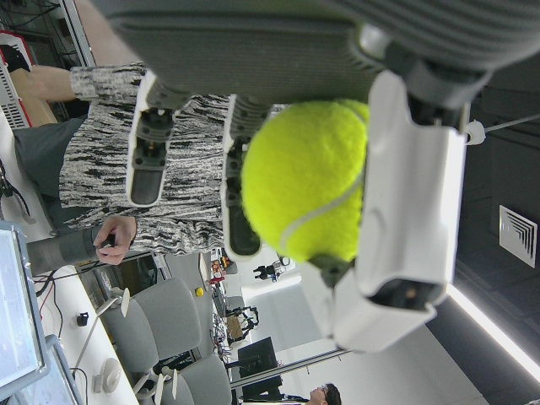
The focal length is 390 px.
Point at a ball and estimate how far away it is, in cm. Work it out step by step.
Pixel: (308, 190)
Endpoints: (295, 259), (309, 102)
Size in pixels = √((309 - 295)² + (259 - 102)²) = 158 px
Physical size ≈ 4.3 cm
Distance from the camera = focal length × physical size / size in pixels = 390 × 4.3 / 158 = 10.6 cm
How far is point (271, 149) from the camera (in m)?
0.106
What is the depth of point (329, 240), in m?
0.105
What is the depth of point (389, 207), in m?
0.072
